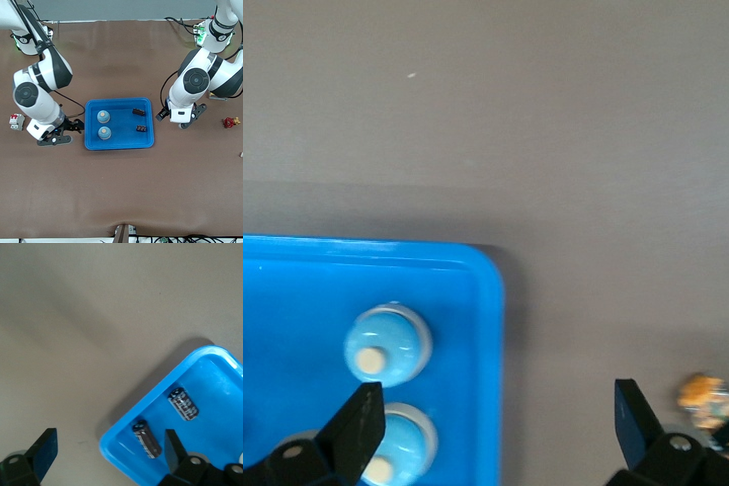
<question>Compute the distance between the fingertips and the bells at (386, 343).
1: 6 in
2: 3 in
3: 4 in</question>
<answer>1</answer>
